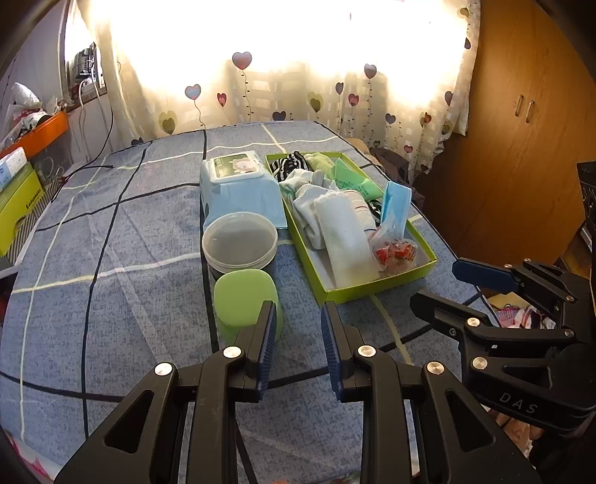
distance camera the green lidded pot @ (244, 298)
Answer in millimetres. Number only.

162

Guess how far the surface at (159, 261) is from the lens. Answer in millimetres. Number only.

243

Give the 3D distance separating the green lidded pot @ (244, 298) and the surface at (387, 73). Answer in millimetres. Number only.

944

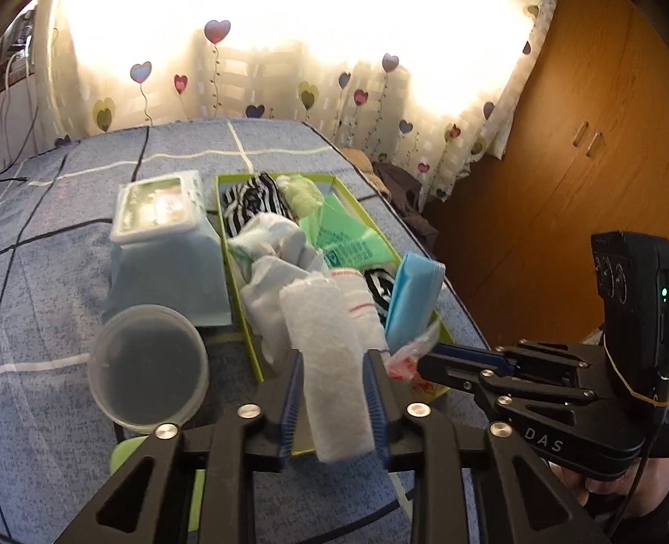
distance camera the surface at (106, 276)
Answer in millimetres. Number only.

185

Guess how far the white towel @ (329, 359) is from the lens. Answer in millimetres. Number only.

135

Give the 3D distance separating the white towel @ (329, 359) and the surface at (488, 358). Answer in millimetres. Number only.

101

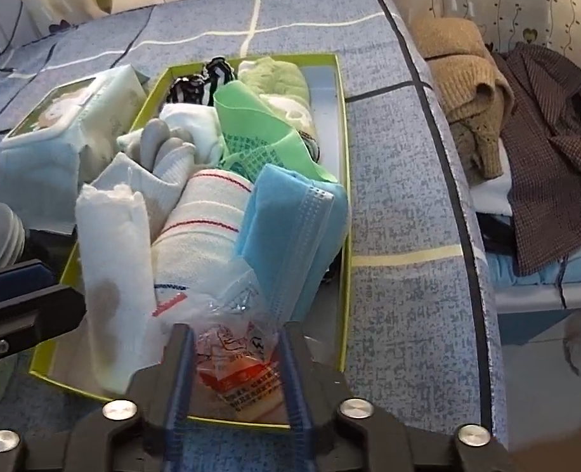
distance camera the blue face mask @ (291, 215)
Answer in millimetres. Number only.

156

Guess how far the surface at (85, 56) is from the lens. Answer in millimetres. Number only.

450

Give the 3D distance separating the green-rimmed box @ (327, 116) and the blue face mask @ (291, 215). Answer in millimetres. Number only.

169

